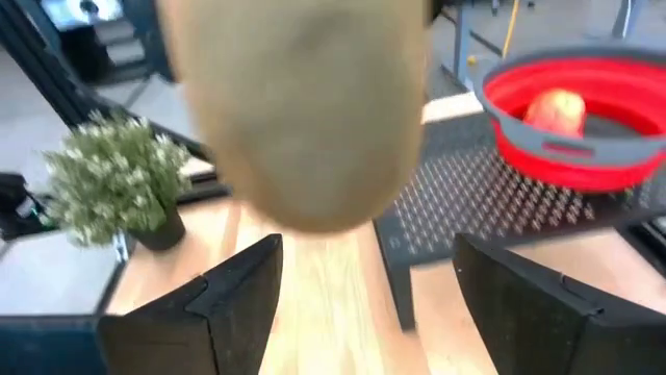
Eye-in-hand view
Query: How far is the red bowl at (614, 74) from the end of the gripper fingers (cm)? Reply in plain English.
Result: About 41.1 cm straight-line.
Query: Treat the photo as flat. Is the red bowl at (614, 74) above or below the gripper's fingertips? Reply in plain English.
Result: In the photo, the red bowl at (614, 74) is above the gripper's fingertips.
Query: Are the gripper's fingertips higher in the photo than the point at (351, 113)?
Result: No.
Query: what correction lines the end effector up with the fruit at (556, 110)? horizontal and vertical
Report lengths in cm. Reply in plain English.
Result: 21.1 cm to the right and 1.2 cm up, then it's aligned.
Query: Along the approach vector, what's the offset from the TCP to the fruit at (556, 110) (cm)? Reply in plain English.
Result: That'd be 24.6 cm.
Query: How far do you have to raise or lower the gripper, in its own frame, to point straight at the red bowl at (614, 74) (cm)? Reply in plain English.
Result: For the arm to point straight at the red bowl at (614, 74), its up/down shift in the gripper's frame is 4.6 cm up.
